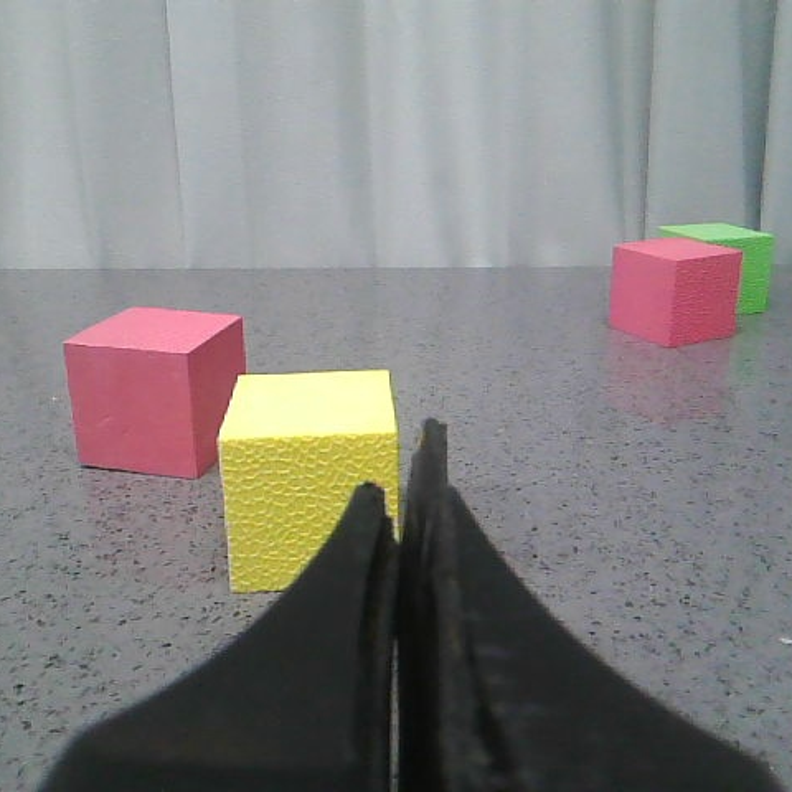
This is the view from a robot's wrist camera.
How much jaw opening does the red cube at (674, 287) require?
Options: 8 centimetres | 4 centimetres | 2 centimetres
=> 8 centimetres
Please give distance of the block at (154, 372) from the red cube at (674, 287).
Options: 16 centimetres | 33 centimetres
=> 33 centimetres
the block at (154, 372) or the red cube at (674, 287) nearer to camera
Options: the red cube | the block
=> the block
